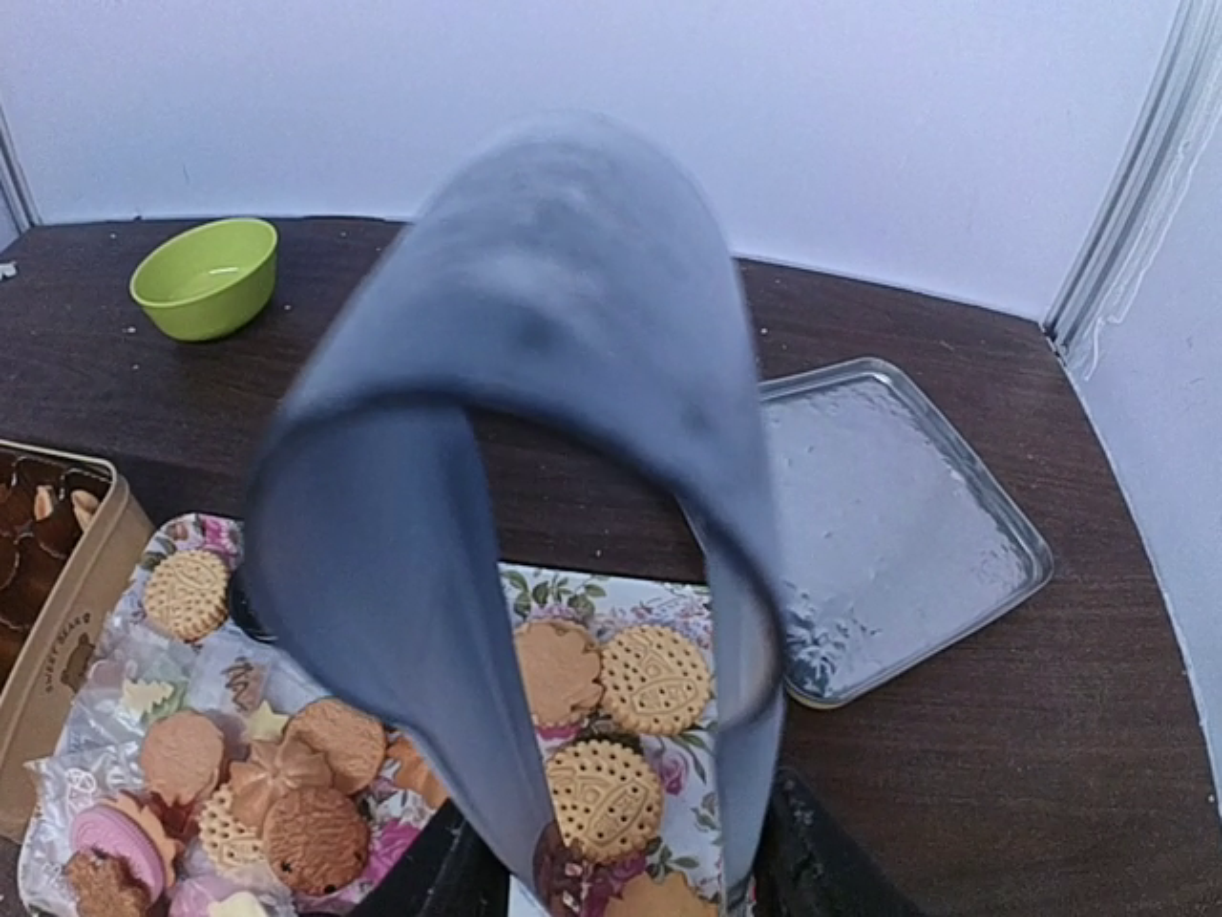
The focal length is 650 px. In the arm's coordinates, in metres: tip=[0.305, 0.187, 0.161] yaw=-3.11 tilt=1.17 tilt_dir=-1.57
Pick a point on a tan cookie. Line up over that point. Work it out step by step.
Tan cookie: at (655, 673)
Going straight down, the gripper lands at: (607, 885)
Gap right in the image ≈ 0.019 m
Gap up in the image ≈ 0.083 m
Image right, in the arm's axes = (cos(yaw), sin(yaw)) = (cos(-3.11), sin(-3.11)) = (-1.000, -0.032)
Image up, in the arm's axes = (-sin(yaw), cos(yaw)) = (0.032, -1.000)
Move = gap right × image right + gap up × image up = 0.019 × (-1.000, -0.032) + 0.083 × (0.032, -1.000) = (-0.016, -0.084) m
Target = tip + move = (0.305, 0.187) + (-0.016, -0.084) = (0.289, 0.103) m
Distance to move = √((-0.016)² + (-0.084)²) = 0.086 m
Lined up before moving (within 0.02 m)? 0.086 ≥ 0.02, so no
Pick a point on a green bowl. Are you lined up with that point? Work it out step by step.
Green bowl: at (193, 310)
Going straight down, the gripper lands at: (607, 885)
Gap right in the image ≈ -0.267 m
Gap up in the image ≈ 0.282 m
Image right, in the arm's axes = (cos(yaw), sin(yaw)) = (cos(-3.11), sin(-3.11)) = (-1.000, -0.032)
Image up, in the arm's axes = (-sin(yaw), cos(yaw)) = (0.032, -1.000)
Move = gap right × image right + gap up × image up = -0.267 × (-1.000, -0.032) + 0.282 × (0.032, -1.000) = (0.276, -0.273) m
Target = tip + move = (0.305, 0.187) + (0.276, -0.273) = (0.581, -0.086) m
Distance to move = √(0.276² + (-0.273)²) = 0.388 m
Lined up (within 0.02 m)? 0.388 ≥ 0.02, so no
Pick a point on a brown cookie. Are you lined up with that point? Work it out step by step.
Brown cookie: at (316, 831)
Going straight down, the gripper lands at: (607, 885)
Gap right in the image ≈ -0.103 m
Gap up in the image ≈ 0.008 m
Image right, in the arm's axes = (cos(yaw), sin(yaw)) = (cos(-3.11), sin(-3.11)) = (-1.000, -0.032)
Image up, in the arm's axes = (-sin(yaw), cos(yaw)) = (0.032, -1.000)
Move = gap right × image right + gap up × image up = -0.103 × (-1.000, -0.032) + 0.008 × (0.032, -1.000) = (0.103, -0.005) m
Target = tip + move = (0.305, 0.187) + (0.103, -0.005) = (0.408, 0.182) m
Distance to move = √(0.103² + (-0.005)²) = 0.103 m
Lined up (within 0.02 m)? 0.103 ≥ 0.02, so no
